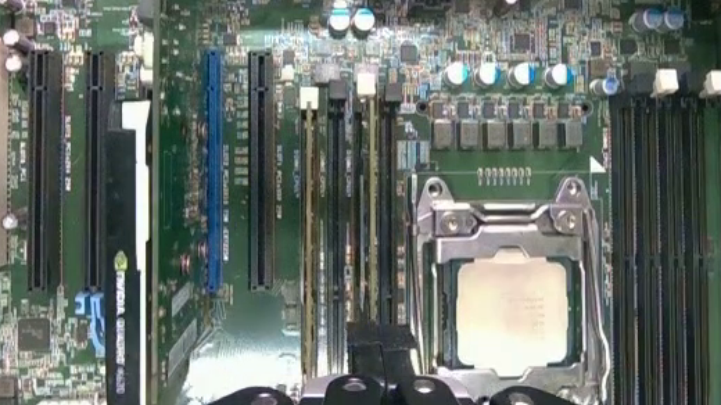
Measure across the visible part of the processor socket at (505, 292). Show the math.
Physical size: about 7.4 cm
Endpoints: (415, 292), (602, 292)
Size in the image = 602 - 415 = 187 px
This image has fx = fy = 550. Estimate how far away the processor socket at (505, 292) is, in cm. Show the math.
Depth = focal length * physical size / size in the image = 550 * 7.4 / 187 = 21.8 cm
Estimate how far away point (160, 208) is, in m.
0.144
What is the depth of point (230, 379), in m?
0.210
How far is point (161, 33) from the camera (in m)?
0.145
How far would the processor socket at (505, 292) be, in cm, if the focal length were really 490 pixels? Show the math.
Depth = focal length * physical size / size in the image = 490 * 7.4 / 187 = 19.4 cm
